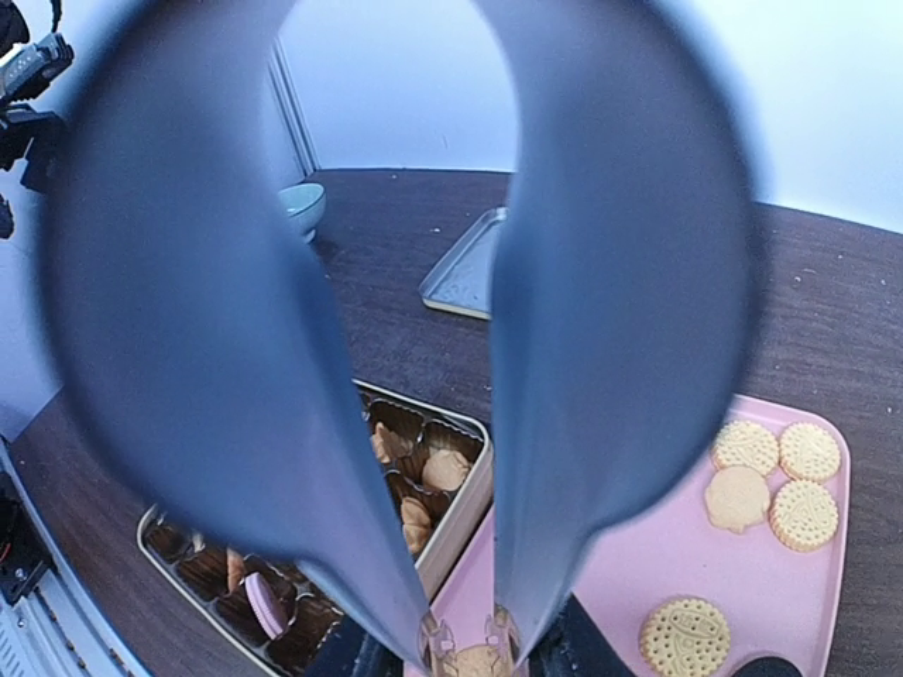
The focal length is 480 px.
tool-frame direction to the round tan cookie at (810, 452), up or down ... down
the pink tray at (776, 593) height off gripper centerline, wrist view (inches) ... 5 down
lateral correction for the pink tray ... right
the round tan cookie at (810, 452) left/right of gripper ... right
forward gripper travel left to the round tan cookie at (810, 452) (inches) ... 5
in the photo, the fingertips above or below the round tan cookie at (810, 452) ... below
